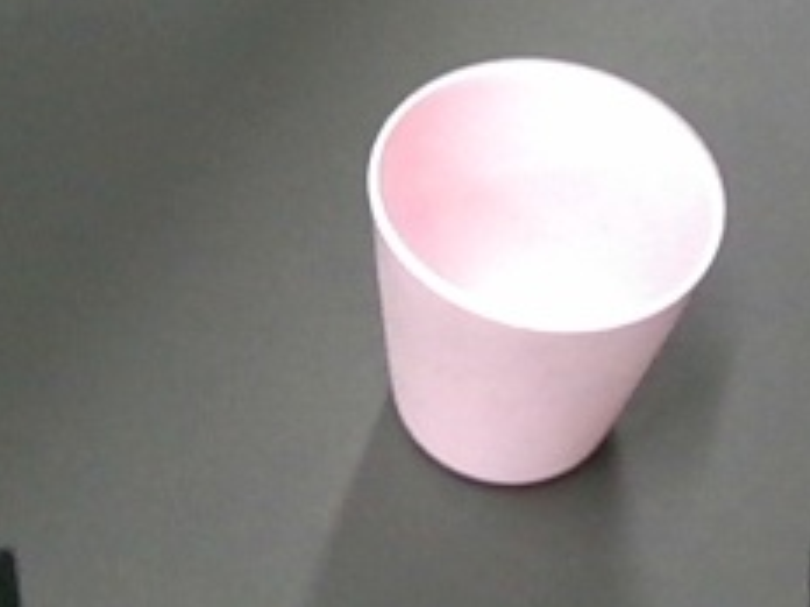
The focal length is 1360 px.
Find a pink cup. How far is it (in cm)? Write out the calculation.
Pixel: (546, 204)
Opposite edges: (409, 428), (617, 76)
Span in the image = sqrt((617 - 409)^2 + (428 - 76)^2) = 409 px
Real span: about 9.7 cm
Distance = focal length * real span / span in the image = 1360 * 9.7 / 409 = 32.3 cm
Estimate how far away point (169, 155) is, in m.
0.392
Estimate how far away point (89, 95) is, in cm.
40.5
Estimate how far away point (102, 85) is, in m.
0.408
